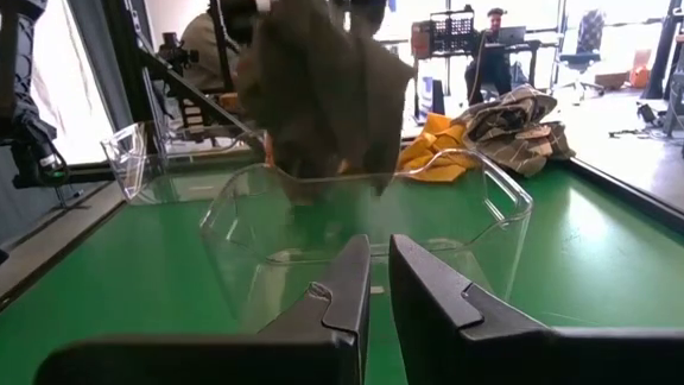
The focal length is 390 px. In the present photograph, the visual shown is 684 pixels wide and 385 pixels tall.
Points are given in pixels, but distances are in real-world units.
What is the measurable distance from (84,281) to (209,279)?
14.7 centimetres

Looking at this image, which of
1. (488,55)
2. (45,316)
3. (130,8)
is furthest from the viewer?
(488,55)

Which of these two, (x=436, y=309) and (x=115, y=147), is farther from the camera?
(x=115, y=147)

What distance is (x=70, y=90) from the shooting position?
2596 mm

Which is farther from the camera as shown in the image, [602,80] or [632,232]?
[602,80]

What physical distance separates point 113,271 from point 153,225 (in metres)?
0.12

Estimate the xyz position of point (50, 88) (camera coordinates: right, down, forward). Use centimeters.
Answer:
(-183.7, -65.5, 245.0)

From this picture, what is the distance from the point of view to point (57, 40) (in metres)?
2.49

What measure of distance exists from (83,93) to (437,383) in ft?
10.77

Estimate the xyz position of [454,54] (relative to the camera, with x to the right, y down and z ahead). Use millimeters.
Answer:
(1001, -1231, 3396)

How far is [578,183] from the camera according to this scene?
1.866ft

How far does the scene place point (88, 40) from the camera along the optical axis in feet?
8.98

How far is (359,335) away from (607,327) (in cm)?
33.9

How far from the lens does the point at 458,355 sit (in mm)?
59

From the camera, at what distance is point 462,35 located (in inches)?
131.34

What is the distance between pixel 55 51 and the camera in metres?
2.48

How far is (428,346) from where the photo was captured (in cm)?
7.2

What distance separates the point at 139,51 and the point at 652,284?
0.81 metres

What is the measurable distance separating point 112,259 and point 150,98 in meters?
0.36

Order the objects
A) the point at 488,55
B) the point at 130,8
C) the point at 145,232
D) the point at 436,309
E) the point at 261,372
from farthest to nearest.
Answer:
1. the point at 488,55
2. the point at 130,8
3. the point at 145,232
4. the point at 436,309
5. the point at 261,372

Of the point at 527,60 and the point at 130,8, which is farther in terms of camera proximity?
the point at 527,60

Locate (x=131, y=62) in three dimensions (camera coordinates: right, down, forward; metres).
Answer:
(-0.375, -0.232, 0.690)

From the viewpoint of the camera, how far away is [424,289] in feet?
0.24
